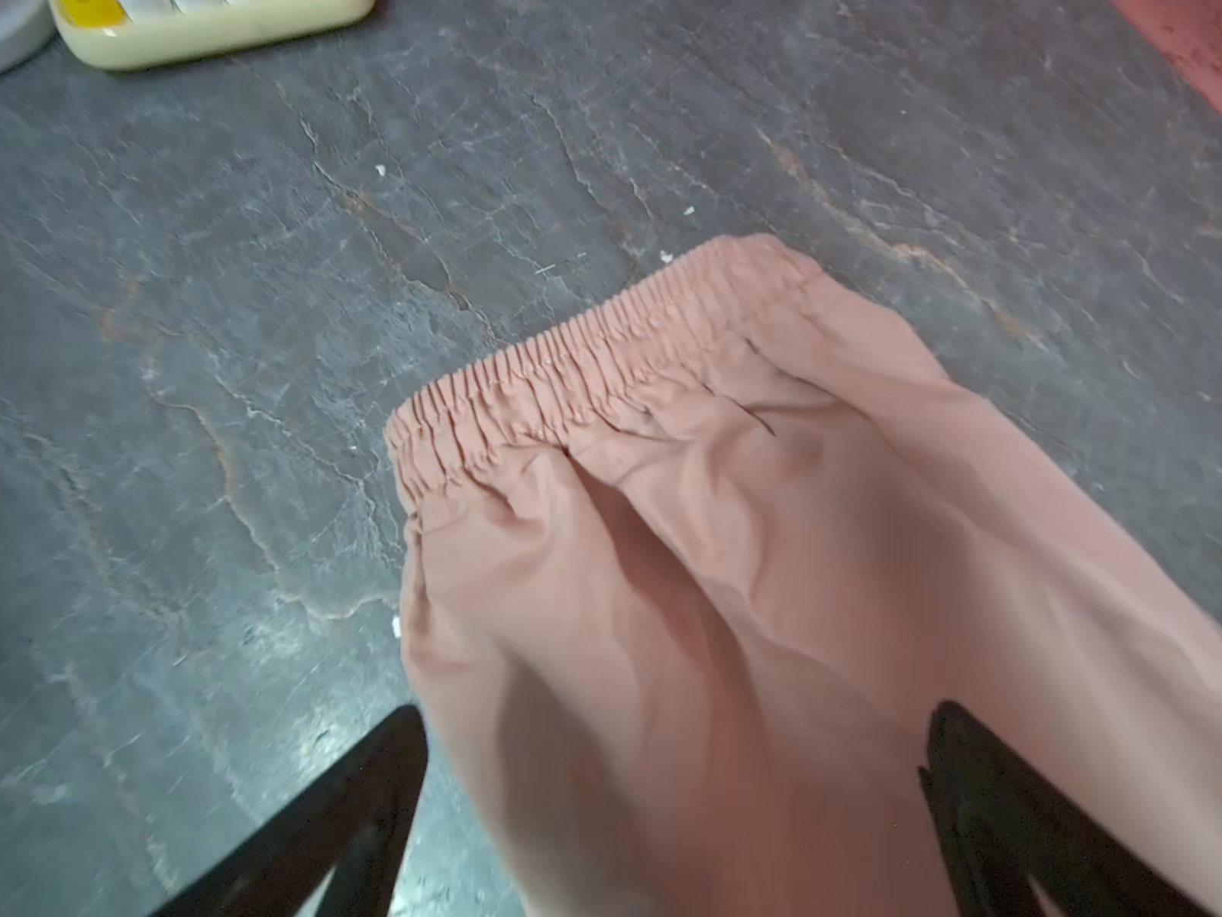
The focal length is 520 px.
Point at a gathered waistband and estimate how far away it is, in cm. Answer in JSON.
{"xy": [531, 390], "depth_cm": 15.5}
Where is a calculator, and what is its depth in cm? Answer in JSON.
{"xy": [119, 33], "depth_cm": 21.7}
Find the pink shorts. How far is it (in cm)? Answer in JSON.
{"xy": [740, 542], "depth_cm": 15.5}
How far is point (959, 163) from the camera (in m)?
0.29
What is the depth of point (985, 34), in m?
0.33
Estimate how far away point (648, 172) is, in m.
0.26
